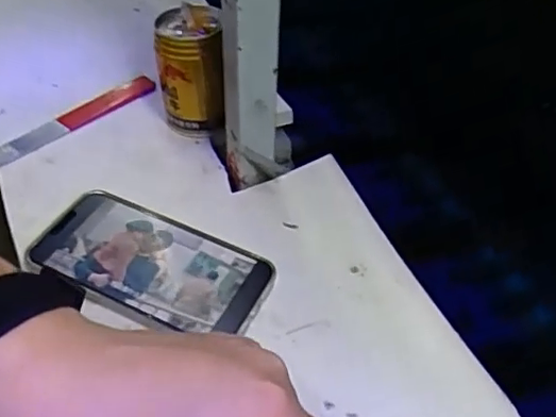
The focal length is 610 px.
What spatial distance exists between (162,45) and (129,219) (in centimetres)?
14.1

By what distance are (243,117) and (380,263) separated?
14.5 cm

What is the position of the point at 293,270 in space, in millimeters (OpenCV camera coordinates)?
(11, 44, 433)

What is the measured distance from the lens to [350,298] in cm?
42.8

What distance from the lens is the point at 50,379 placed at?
0.663 ft

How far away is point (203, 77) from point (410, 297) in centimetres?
23.8

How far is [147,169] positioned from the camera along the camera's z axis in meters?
0.516

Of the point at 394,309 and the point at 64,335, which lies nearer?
the point at 64,335

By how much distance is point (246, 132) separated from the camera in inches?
17.69

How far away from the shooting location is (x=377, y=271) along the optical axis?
0.446m

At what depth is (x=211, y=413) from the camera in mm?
201

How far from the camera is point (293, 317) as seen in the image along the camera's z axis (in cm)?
41.2

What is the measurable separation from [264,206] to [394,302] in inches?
4.94

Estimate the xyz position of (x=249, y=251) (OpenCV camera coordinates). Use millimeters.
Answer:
(-20, 31, 439)

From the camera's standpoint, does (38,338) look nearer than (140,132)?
Yes

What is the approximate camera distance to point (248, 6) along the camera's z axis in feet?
1.262

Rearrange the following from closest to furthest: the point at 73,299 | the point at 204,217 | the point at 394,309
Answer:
the point at 73,299
the point at 394,309
the point at 204,217

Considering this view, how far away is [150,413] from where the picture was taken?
201 mm

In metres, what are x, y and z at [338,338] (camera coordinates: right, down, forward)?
(0.040, 0.087, 0.407)

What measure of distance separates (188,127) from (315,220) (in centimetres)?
14.2

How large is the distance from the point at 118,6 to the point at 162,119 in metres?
0.222

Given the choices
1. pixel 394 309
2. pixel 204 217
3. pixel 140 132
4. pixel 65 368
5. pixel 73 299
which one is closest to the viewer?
pixel 65 368

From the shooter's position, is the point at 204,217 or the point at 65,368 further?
the point at 204,217
